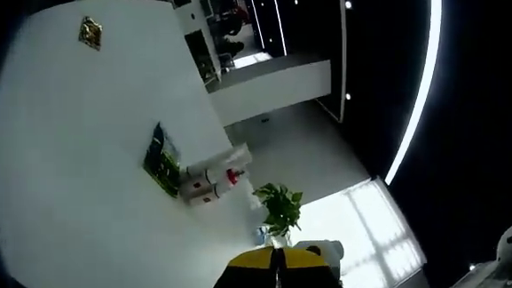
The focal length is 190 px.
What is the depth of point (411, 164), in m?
2.141
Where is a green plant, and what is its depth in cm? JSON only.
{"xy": [281, 202], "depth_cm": 121.7}
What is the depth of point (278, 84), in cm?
279.1
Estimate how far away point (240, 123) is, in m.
3.911
